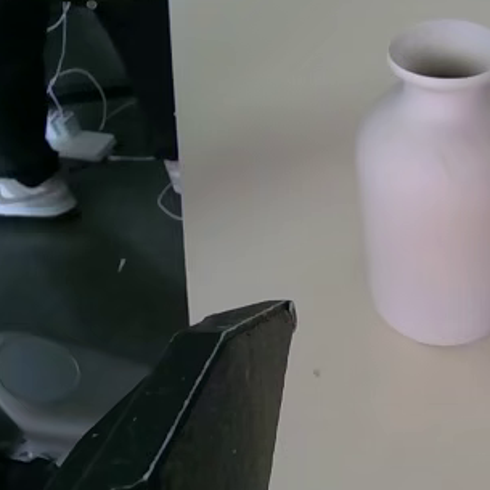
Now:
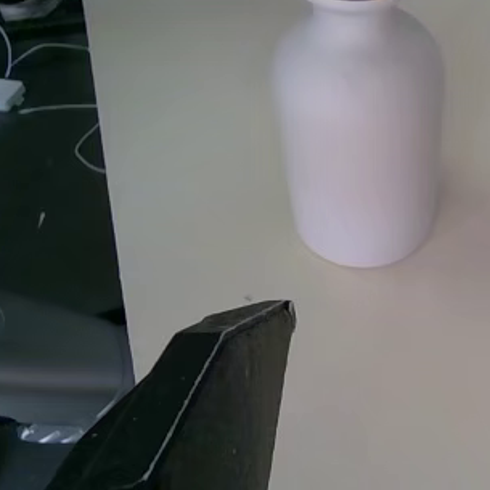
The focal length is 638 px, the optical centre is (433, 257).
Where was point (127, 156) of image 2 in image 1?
[207, 220]
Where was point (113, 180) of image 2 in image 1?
[192, 244]
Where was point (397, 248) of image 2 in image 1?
[475, 325]
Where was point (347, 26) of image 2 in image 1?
[437, 103]
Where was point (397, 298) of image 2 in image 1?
[473, 378]
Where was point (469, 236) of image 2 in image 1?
out of view
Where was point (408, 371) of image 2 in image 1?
[484, 461]
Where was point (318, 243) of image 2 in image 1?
[393, 317]
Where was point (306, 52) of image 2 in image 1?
[392, 127]
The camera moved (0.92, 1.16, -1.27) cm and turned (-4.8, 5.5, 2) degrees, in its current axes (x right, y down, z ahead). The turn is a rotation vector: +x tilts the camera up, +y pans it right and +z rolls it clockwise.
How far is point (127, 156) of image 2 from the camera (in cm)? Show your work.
In image 1: (207, 220)
Lens distortion: small
Without the rotation = (207, 220) rotated by (4.8, -5.5, -2) degrees = (131, 173)
Shift in y = 173 − 156 = 17 px
Pixels from centre = 173 − 257 = -84 px
Depth = (focal length × move down − pixels from centre × move ahead) ÷ shift = (638 × 1.16 − (-84) × (-1.27)) ÷ 17 = (740.08 − 106.68) ÷ 17 = 633.4 ÷ 17 = 37.3 cm
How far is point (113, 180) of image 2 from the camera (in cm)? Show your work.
In image 1: (192, 244)
Lens distortion: small
Without the rotation = (192, 244) rotated by (4.8, -5.5, -2) degrees = (116, 199)
Shift in y = 199 − 180 = 19 px
Pixels from centre = 199 − 257 = -58 px
Depth = (focal length × move down − pixels from centre × move ahead) ÷ shift = (638 × 1.16 − (-58) × (-1.27)) ÷ 19 = (740.08 − 73.66) ÷ 19 = 666.42 ÷ 19 = 35.1 cm
